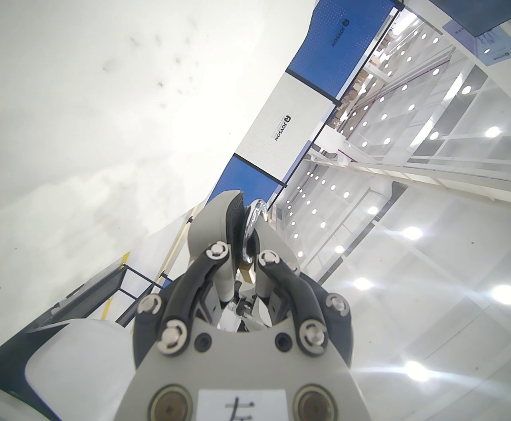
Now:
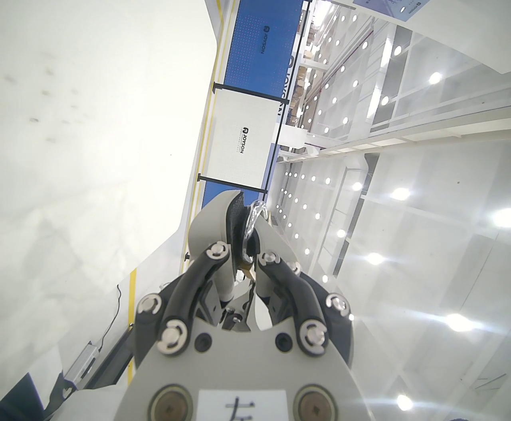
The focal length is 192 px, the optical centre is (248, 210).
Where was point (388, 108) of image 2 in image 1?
[434, 144]
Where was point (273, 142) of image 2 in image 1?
[310, 140]
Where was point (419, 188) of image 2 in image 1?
[433, 234]
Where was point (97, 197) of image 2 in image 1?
[169, 163]
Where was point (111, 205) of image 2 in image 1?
[174, 171]
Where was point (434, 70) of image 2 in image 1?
[494, 123]
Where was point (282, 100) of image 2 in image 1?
[334, 100]
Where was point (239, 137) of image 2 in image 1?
[279, 123]
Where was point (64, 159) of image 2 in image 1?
[164, 125]
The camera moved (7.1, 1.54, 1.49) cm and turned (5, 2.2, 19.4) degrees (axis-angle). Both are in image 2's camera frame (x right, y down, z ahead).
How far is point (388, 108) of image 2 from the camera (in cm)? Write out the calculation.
In image 1: (434, 144)
Lens distortion: too large to triangulate
Depth by eye ≈ 632.9 cm
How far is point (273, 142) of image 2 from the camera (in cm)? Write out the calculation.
In image 1: (310, 140)
Lens distortion: small
Corrected for the turn = (310, 140) rotated by (-5, -2.2, -19.4) degrees = (277, 144)
Shift in x = 277 − 273 = 4 px, too small to triangulate
Depth by eye ≈ 295.4 cm
